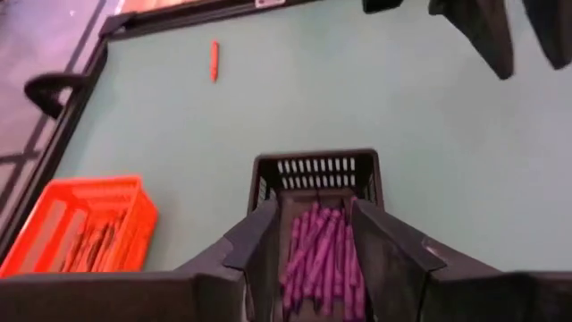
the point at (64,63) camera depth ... 2023 mm
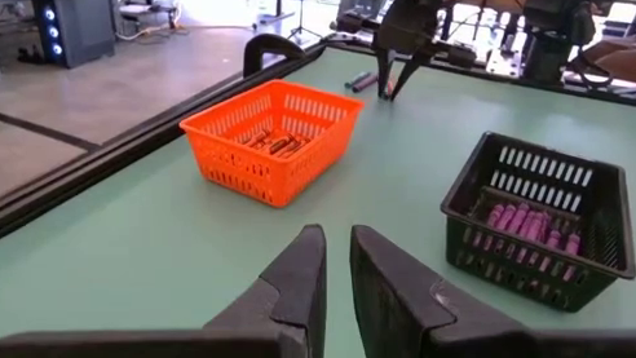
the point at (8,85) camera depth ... 2375 mm
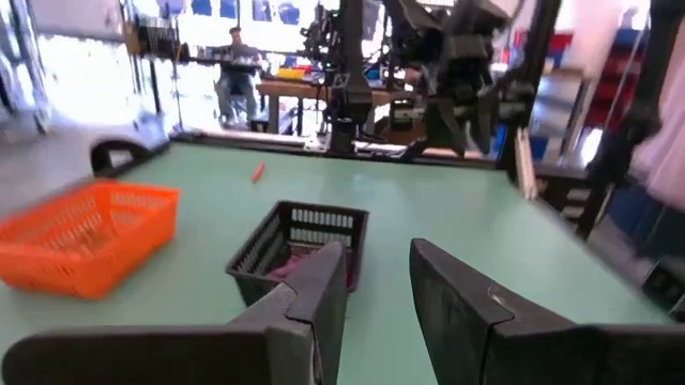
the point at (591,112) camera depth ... 3515 mm
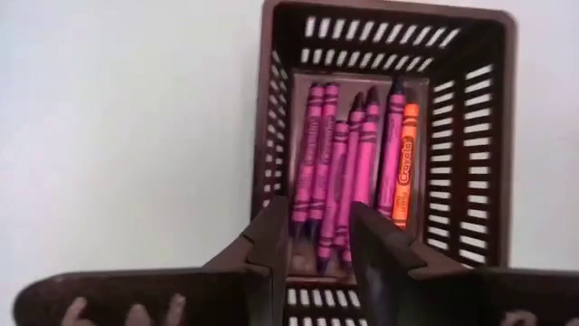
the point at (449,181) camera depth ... 158 mm
